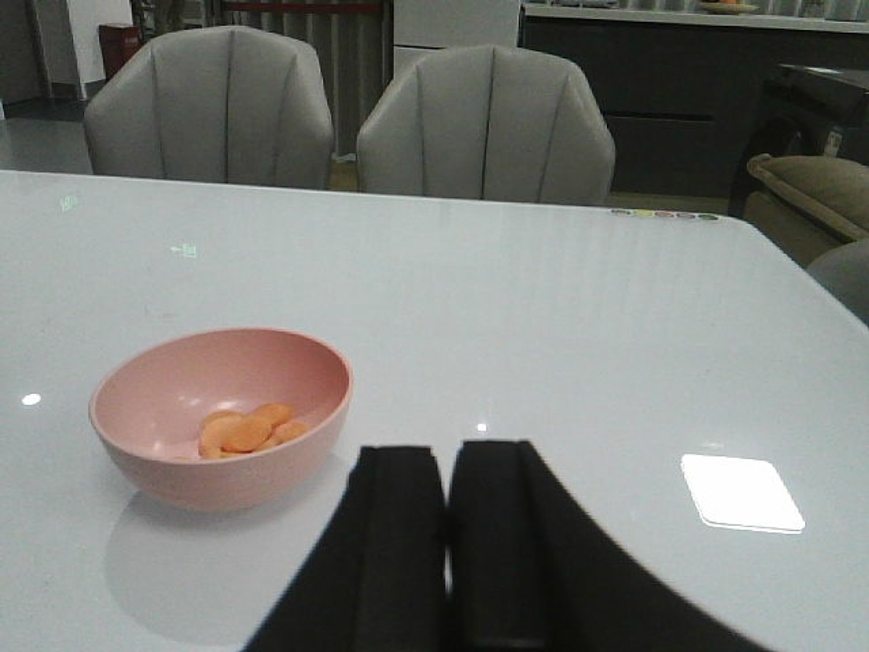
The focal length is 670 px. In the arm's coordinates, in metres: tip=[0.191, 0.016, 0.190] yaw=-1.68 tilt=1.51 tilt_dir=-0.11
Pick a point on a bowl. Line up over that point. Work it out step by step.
Bowl: at (150, 406)
Where the gripper would land: (448, 493)
Gap right in the picture ≈ -0.158 m
Gap up in the picture ≈ 0.222 m
Picture right, in the arm's axes = (cos(yaw), sin(yaw)) = (cos(-1.68), sin(-1.68)) = (-0.109, -0.994)
Picture up, in the arm's axes = (-sin(yaw), cos(yaw)) = (0.994, -0.109)
Move = gap right × picture right + gap up × picture up = -0.158 × (-0.109, -0.994) + 0.222 × (0.994, -0.109) = (0.238, 0.133) m
Goal = tip + move = (0.191, 0.016) + (0.238, 0.133) = (0.429, 0.149) m
Distance to move = √(0.238² + 0.133²) = 0.273 m
Lined up already (within 0.02 m)? 0.273 ≥ 0.02, so no
